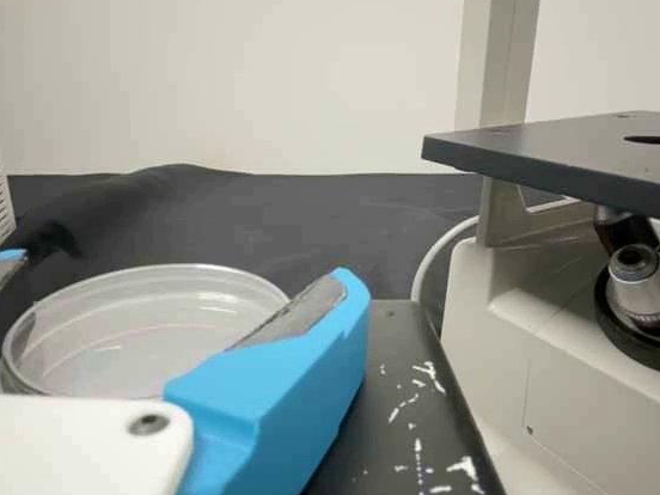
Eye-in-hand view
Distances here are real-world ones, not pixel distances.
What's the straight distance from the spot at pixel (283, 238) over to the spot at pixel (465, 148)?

22.3 inches

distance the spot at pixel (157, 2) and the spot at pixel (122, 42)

4.7 inches

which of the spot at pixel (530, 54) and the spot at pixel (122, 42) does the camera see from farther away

the spot at pixel (122, 42)

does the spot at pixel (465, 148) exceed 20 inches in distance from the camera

no

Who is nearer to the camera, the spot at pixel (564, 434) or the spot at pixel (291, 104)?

the spot at pixel (564, 434)

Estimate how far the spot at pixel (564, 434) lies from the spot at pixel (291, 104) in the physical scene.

40.2 inches

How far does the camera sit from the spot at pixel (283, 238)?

30.5 inches

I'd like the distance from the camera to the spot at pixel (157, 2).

43.0 inches

